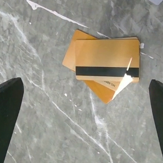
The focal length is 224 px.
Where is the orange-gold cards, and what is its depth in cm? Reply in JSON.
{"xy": [105, 59], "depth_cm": 29.5}
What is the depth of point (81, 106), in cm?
31.8
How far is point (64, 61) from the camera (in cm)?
31.4
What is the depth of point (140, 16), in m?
0.283
